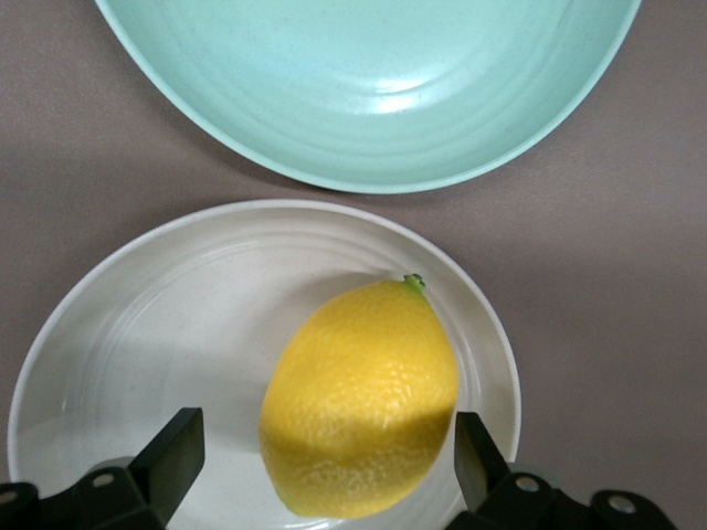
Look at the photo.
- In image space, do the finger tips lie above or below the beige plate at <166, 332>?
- below
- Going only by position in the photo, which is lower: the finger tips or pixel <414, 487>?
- pixel <414, 487>
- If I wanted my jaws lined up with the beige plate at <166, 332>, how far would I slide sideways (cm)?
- left by 6.7 centimeters
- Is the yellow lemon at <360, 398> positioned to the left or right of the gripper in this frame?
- right
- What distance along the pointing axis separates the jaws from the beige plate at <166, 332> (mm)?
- approximately 11 millimeters
